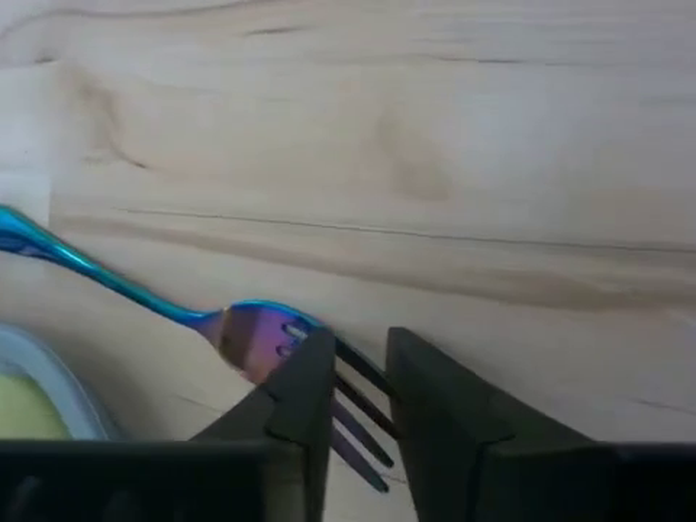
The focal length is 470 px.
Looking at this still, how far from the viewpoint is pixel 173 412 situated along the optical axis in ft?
0.47

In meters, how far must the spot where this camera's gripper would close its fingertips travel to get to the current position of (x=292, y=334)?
0.02

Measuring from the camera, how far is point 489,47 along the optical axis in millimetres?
105

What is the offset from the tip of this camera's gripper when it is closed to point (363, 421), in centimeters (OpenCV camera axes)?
(0.1, 2.0, 0.6)

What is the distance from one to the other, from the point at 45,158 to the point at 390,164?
0.479 feet

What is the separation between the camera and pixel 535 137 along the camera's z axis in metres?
0.10

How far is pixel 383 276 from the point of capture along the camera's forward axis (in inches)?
4.55

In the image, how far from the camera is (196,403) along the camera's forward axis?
140mm

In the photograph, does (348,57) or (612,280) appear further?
(348,57)

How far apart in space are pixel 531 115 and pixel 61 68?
0.563 feet

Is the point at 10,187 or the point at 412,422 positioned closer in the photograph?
the point at 412,422

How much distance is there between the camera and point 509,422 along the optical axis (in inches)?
2.54

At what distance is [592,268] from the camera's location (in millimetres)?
96

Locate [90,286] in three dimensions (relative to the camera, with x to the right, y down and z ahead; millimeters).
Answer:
(-93, 9, 164)

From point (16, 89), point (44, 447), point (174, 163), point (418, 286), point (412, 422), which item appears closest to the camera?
point (44, 447)

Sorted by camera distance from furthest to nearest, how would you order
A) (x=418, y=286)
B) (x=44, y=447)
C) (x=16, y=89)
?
(x=16, y=89), (x=418, y=286), (x=44, y=447)

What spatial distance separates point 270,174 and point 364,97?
1.30 inches

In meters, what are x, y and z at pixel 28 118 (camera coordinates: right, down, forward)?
(-0.132, -0.059, 0.184)

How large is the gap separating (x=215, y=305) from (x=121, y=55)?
9.5cm

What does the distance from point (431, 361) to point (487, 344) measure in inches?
0.94

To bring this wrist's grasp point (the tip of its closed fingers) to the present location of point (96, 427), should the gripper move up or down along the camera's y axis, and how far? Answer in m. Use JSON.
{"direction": "down", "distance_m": 0.031}

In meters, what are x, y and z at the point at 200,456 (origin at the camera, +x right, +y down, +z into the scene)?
(-0.011, 0.015, 0.034)

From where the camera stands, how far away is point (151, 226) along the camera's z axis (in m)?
0.15

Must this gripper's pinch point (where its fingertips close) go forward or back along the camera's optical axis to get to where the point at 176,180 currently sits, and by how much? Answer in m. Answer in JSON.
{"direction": "forward", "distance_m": 0.037}

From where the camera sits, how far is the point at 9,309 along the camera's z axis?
0.19m

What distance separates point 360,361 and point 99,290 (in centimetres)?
10.3

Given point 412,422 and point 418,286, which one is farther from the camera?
point 418,286
